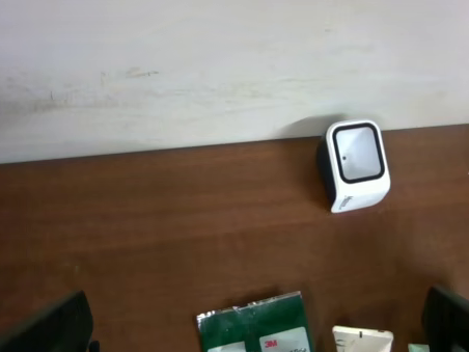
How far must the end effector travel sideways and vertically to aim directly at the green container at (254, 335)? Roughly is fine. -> left by 0 in, then down by 11 in
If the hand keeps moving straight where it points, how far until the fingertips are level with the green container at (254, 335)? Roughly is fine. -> 9 in
